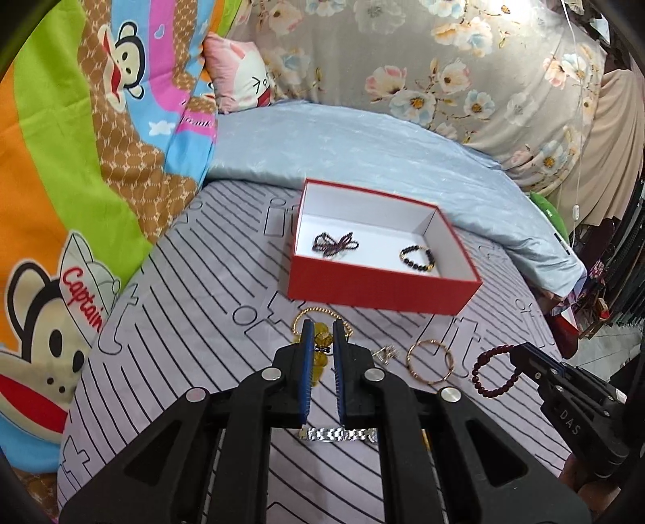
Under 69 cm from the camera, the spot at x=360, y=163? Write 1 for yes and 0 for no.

1

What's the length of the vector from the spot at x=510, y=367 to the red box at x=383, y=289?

~22 cm

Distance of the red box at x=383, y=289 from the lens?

~26 cm

